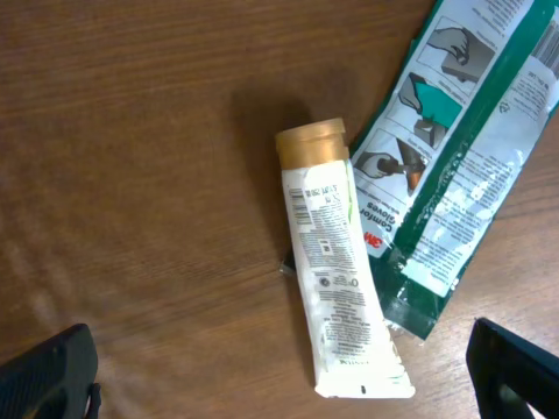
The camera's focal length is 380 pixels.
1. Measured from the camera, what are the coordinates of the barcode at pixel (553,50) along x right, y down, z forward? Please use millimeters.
(212, -126, 294)
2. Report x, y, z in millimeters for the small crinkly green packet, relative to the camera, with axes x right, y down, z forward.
(169, -121, 288)
